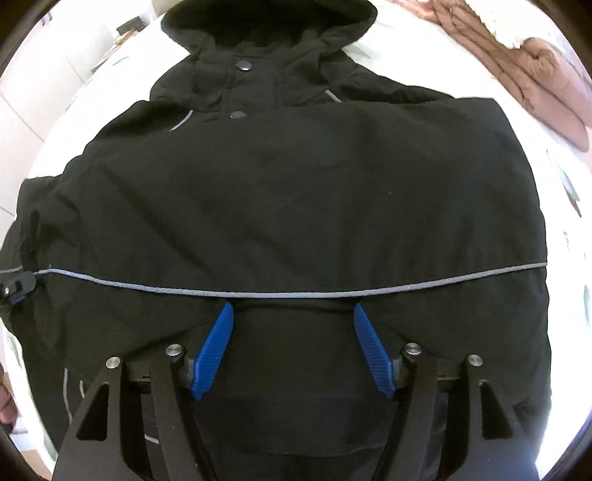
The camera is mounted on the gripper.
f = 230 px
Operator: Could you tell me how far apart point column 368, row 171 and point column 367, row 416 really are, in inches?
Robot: 5.4in
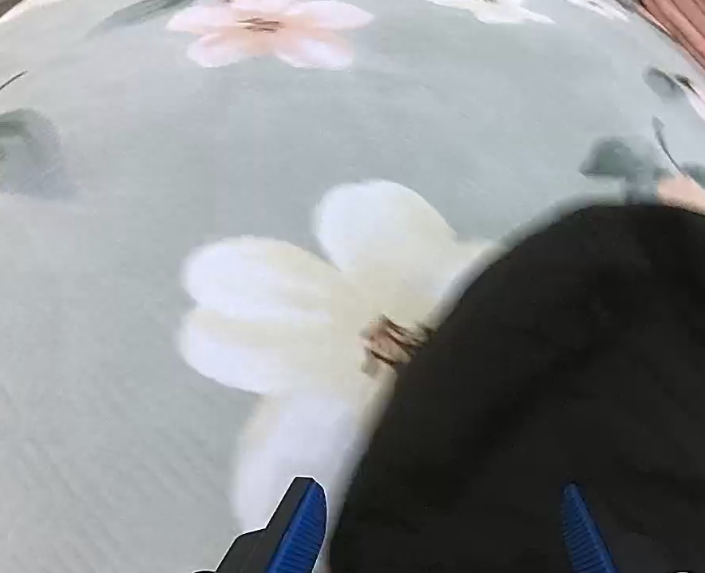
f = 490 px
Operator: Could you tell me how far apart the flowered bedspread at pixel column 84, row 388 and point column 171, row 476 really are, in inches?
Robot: 2.5in
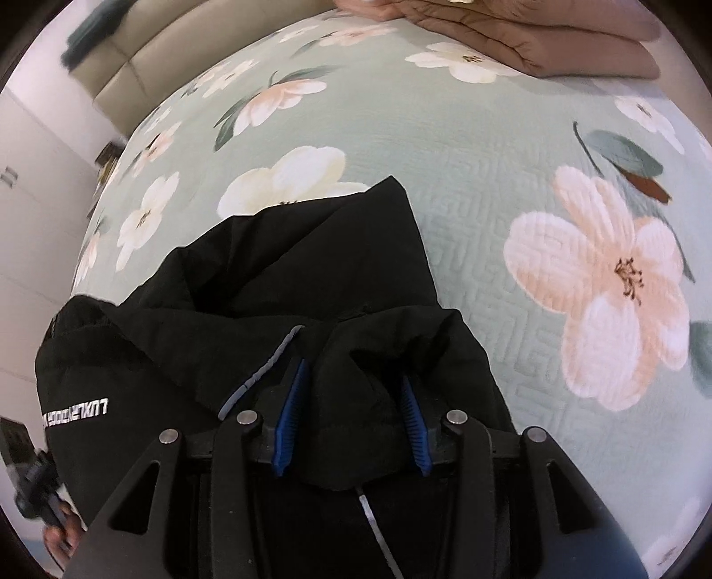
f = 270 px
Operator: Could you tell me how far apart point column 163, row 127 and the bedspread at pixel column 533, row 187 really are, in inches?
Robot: 38.3in
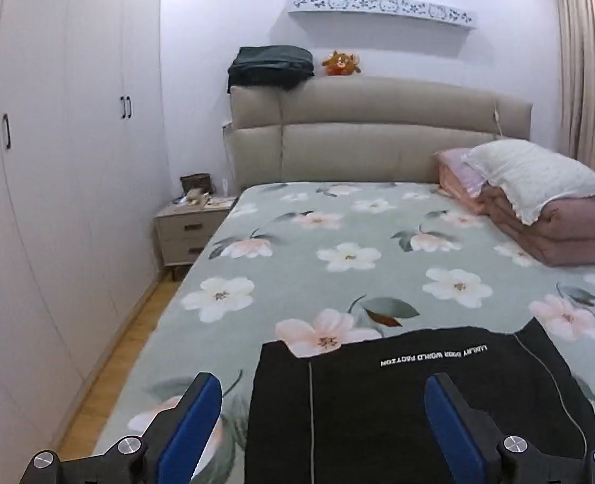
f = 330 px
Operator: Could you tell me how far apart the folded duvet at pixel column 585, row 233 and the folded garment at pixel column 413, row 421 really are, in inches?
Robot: 41.9in
